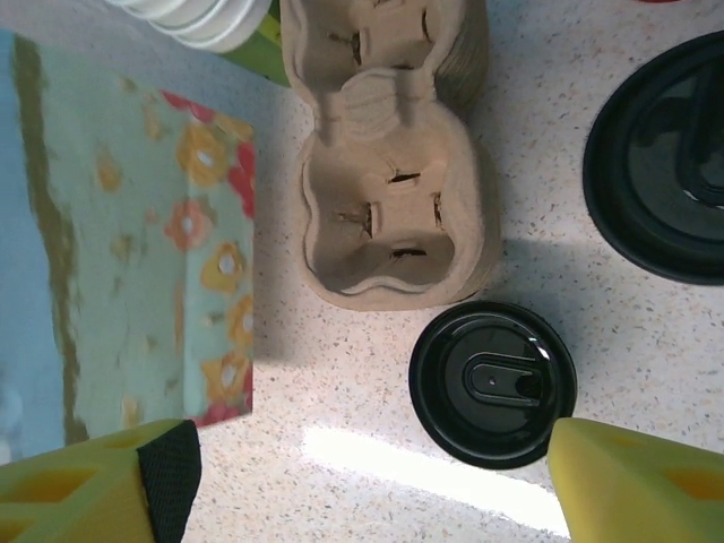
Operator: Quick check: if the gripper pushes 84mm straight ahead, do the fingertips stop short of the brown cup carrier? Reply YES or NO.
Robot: YES
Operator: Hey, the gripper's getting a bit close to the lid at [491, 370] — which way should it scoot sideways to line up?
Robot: right
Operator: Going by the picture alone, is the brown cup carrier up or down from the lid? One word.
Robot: up
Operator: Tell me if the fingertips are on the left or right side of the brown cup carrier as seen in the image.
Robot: left
